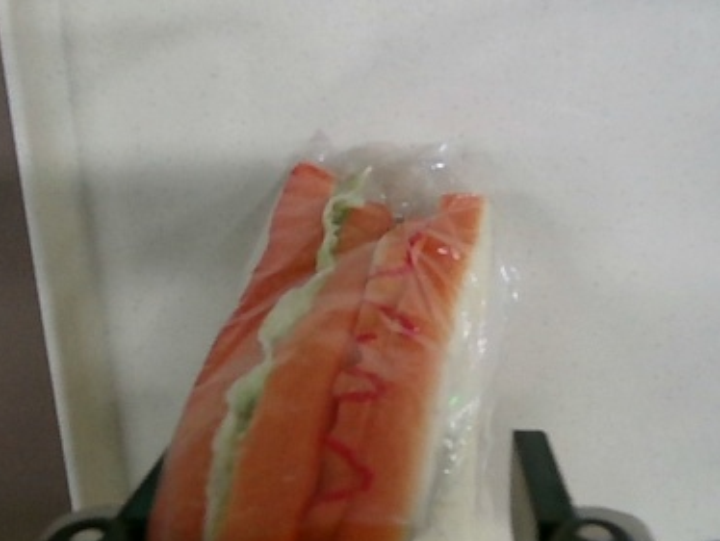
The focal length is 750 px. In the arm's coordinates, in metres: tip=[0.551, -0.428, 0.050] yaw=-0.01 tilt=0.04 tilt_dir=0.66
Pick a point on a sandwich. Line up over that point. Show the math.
Sandwich: pixel (345, 376)
Spot straight below the gripper: (367, 460)
Error right in the image ≈ -0.002 m
Error up in the image ≈ 0.029 m
Image right, in the arm's axes = (cos(yaw), sin(yaw)) = (cos(-0.01), sin(-0.01)) = (1.000, -0.010)
Image up, in the arm's axes = (-sin(yaw), cos(yaw)) = (0.010, 1.000)
Move = error right * image right + error up * image up = -0.002 * (1.000, -0.010) + 0.029 * (0.010, 1.000) = (-0.002, 0.029) m
Goal = tip + move = (0.551, -0.428) + (-0.002, 0.029) = (0.549, -0.399) m
Distance to move = sqrt((-0.002)^2 + 0.029^2) = 0.029 m
Lined up already (within 0.02 m)? 0.029 >= 0.02, so no
